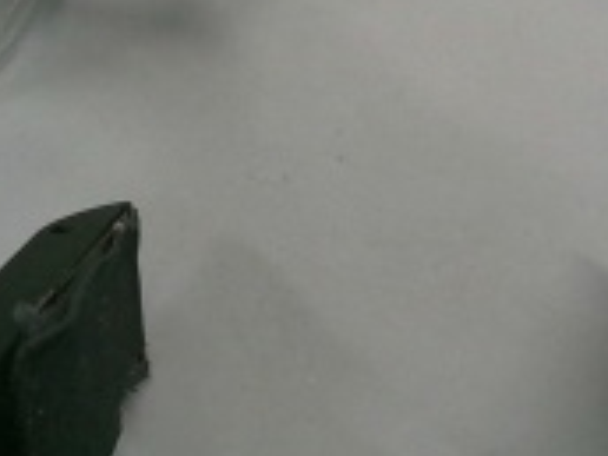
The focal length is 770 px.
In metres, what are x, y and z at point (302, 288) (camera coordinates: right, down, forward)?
(0.000, 0.009, 0.113)

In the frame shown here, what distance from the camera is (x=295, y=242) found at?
11.6cm

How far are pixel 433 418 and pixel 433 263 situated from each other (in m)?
0.023

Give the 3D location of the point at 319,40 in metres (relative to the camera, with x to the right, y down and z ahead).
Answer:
(0.003, -0.033, 0.134)

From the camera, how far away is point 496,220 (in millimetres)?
116

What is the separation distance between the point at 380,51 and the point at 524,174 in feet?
0.110

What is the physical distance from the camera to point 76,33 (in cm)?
13.7

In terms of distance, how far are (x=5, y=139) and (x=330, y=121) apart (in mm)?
53

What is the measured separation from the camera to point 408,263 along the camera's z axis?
0.114 m

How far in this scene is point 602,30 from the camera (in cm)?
13.2

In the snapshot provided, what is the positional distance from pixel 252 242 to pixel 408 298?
0.025m

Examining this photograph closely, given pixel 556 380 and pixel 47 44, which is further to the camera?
pixel 47 44

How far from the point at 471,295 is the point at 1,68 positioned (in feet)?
0.288

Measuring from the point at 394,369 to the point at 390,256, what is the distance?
17 mm

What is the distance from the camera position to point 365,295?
112mm

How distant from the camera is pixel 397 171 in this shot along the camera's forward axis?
0.397 feet

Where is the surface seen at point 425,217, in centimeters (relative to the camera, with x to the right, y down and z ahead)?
(1.9, -0.2, 11.7)

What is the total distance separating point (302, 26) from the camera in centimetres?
13.5

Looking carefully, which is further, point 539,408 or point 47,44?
point 47,44

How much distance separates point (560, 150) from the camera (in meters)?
0.121
